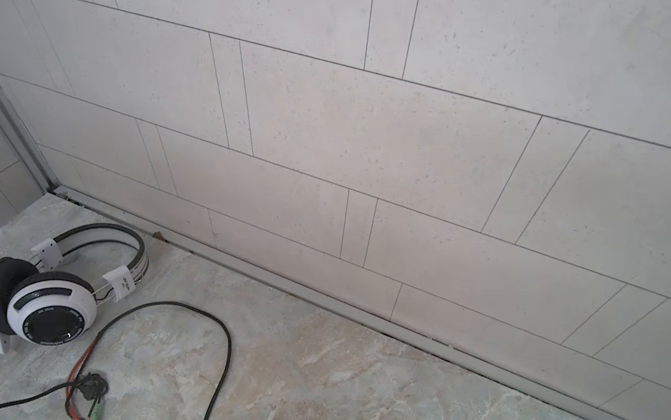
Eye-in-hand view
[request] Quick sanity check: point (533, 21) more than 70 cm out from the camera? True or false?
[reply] False
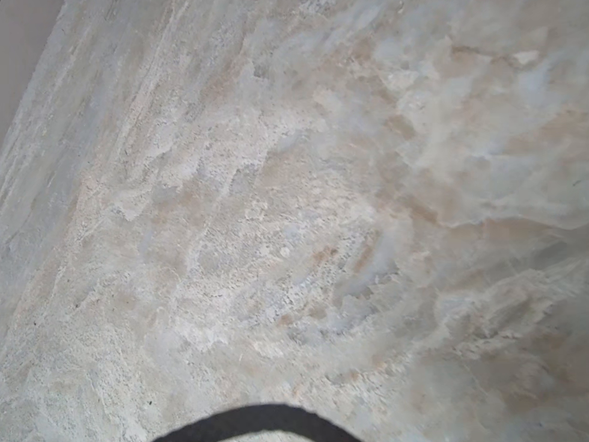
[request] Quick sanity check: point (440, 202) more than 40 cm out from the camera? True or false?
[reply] False
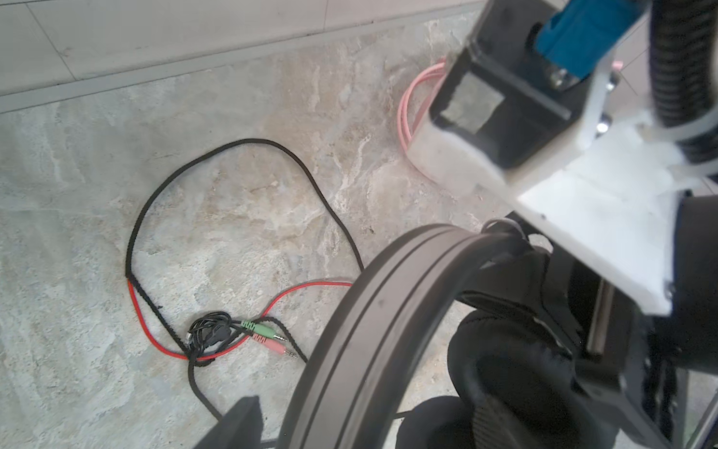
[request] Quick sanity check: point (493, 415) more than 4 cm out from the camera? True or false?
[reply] True
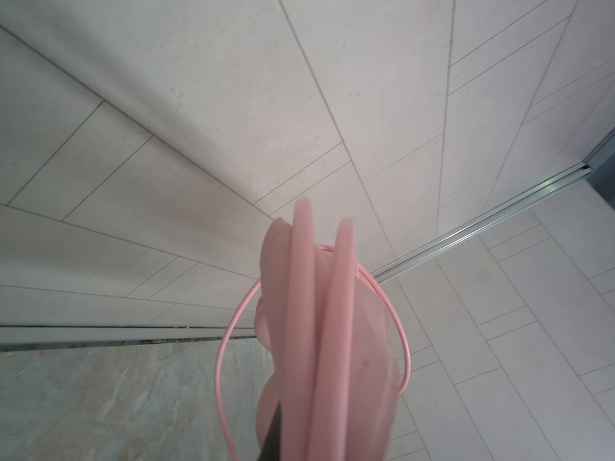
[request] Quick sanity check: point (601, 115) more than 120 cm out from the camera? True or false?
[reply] False
